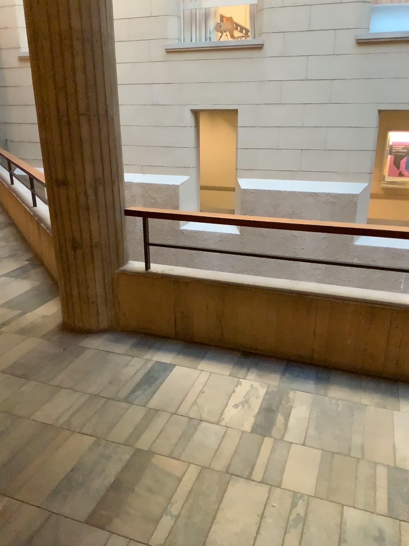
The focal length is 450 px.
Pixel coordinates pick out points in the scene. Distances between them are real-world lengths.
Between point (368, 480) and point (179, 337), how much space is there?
5.28 feet

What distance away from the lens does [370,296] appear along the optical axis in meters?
2.71

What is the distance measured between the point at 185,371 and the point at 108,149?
1.55 meters

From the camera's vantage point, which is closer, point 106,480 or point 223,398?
point 106,480

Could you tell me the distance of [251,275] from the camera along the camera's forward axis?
305 centimetres

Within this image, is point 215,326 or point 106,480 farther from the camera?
point 215,326

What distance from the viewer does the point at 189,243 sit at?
10.4 feet

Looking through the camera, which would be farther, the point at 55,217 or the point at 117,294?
the point at 117,294

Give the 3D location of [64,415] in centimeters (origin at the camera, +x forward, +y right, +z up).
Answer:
(246, -76, -81)

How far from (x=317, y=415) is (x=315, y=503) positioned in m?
0.59

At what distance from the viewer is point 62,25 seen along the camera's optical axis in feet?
8.81

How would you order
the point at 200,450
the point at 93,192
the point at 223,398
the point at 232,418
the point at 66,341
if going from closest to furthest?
the point at 200,450 → the point at 232,418 → the point at 223,398 → the point at 93,192 → the point at 66,341

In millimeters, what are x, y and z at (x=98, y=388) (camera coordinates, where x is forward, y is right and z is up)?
(2707, -633, -725)

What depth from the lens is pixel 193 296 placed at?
3.14m

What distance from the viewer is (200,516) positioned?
6.08 feet

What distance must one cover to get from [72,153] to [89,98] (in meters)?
0.36

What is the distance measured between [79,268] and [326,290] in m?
1.68

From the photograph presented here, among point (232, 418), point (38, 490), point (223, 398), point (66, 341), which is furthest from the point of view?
point (66, 341)

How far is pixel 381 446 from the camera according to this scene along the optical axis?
224 cm

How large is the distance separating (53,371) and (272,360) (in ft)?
4.67

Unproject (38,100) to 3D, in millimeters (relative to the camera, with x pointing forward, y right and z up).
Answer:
(2883, -1054, 1062)

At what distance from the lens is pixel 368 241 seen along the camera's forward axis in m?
2.67

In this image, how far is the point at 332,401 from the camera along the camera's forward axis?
102 inches
